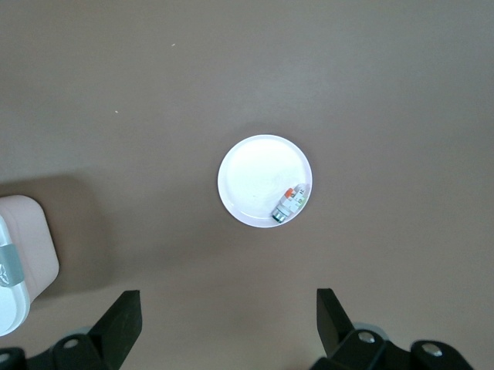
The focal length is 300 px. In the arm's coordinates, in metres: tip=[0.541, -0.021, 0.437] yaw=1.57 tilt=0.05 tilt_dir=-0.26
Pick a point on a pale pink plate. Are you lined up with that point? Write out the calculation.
Pale pink plate: at (251, 181)
Where the gripper would land: (243, 180)
Offset right in the picture ≈ 0.014 m
Offset up in the picture ≈ -0.002 m
Picture right, in the arm's axes = (cos(yaw), sin(yaw)) = (cos(1.57), sin(1.57)) = (0.001, 1.000)
Picture up, in the arm's axes = (-sin(yaw), cos(yaw)) = (-1.000, 0.001)
Move = offset right × picture right + offset up × picture up = 0.014 × (0.001, 1.000) + (-0.002) × (-1.000, 0.001) = (0.002, 0.014) m
New position = tip + move = (0.541, -0.021) + (0.002, 0.014) = (0.543, -0.007) m
Length of the move = √(0.002² + 0.014²) = 0.014 m
Lined up (within 0.02 m)? 0.014 < 0.02, so yes
